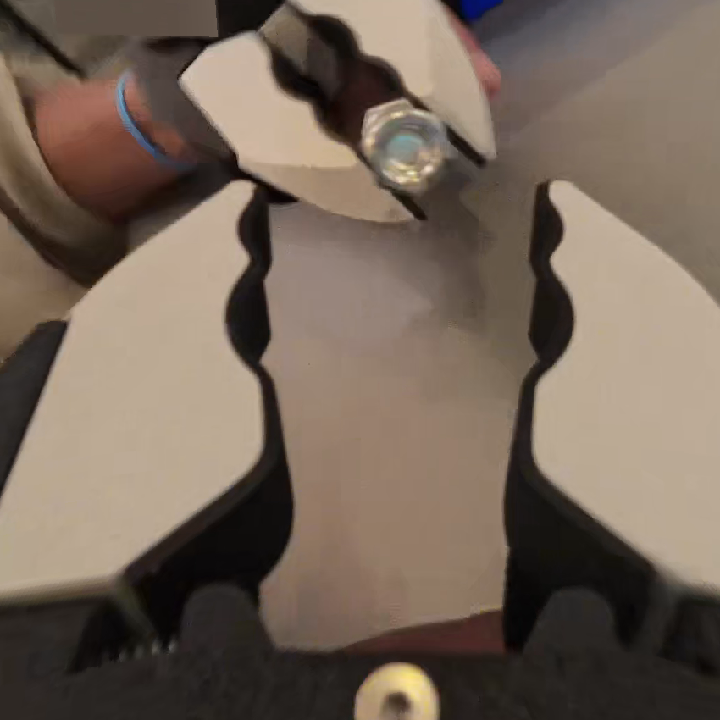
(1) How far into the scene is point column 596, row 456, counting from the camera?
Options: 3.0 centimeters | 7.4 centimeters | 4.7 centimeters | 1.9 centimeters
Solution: 7.4 centimeters
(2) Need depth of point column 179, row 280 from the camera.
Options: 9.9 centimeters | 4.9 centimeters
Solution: 9.9 centimeters
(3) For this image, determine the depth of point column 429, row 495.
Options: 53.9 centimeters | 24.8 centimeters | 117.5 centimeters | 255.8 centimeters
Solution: 24.8 centimeters
